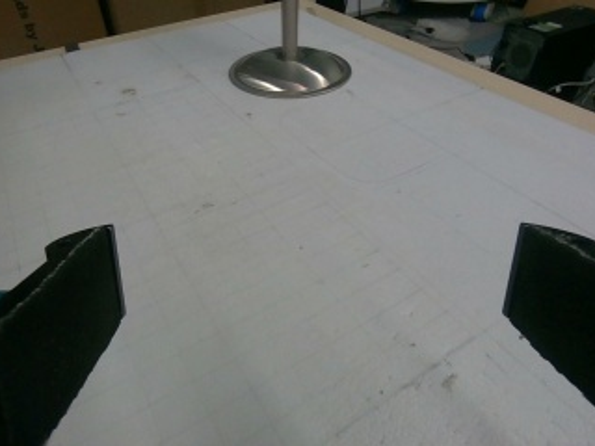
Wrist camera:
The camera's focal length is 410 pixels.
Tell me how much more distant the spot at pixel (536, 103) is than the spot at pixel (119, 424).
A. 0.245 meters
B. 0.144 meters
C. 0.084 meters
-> A.
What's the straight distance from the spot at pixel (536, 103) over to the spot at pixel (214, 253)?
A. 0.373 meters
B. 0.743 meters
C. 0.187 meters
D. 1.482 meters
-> A.
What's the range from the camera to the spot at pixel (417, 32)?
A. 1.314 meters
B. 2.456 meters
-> B.
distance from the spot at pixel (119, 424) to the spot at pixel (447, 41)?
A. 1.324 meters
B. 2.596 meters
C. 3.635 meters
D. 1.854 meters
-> B.
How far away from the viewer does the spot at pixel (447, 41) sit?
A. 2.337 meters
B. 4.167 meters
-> A.
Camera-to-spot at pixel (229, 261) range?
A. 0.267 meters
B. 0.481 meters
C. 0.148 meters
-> A.
